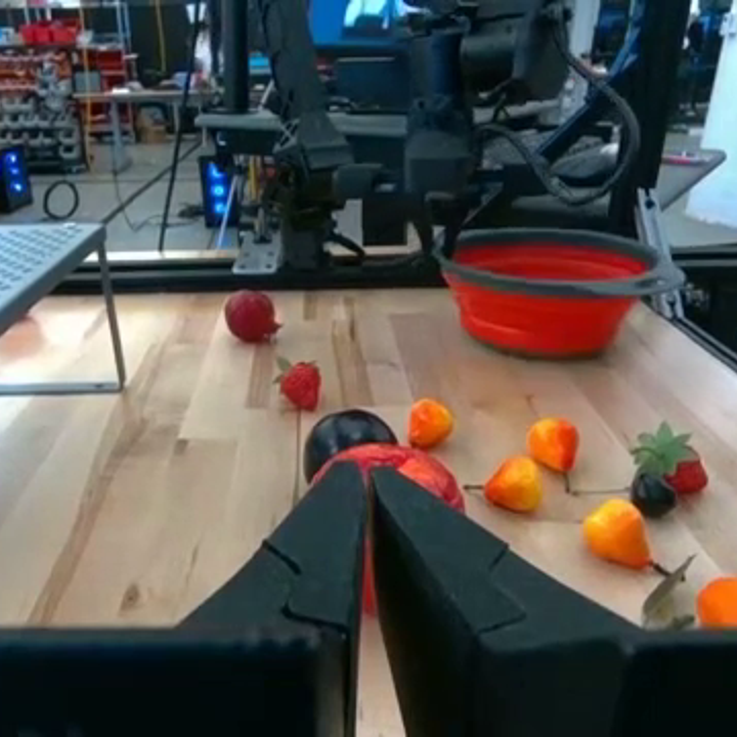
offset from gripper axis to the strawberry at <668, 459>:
226 millimetres right, then 141 millimetres down
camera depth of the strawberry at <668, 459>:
427 millimetres
